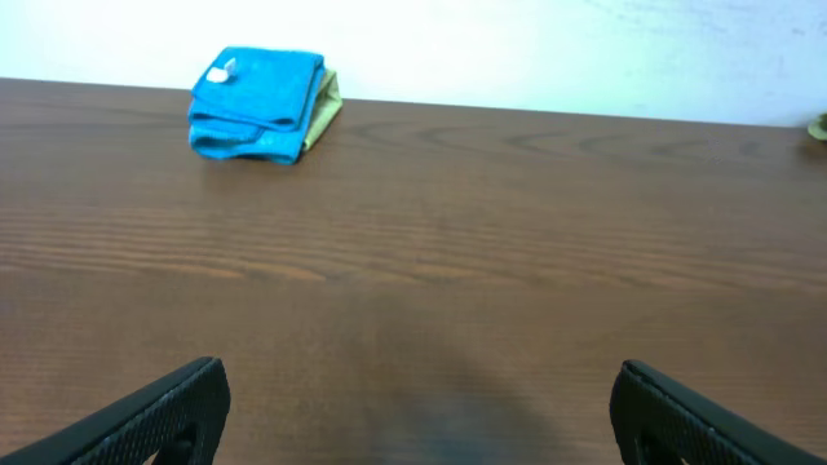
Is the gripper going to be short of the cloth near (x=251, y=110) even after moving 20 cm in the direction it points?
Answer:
Yes
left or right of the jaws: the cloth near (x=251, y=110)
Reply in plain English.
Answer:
Pretty sure it's left.
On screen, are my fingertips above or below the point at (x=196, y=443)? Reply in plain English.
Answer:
The fingertips appear above the point at (x=196, y=443) in the image.
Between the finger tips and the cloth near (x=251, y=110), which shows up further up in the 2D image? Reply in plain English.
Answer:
The cloth near (x=251, y=110) is further up in the 2D image.
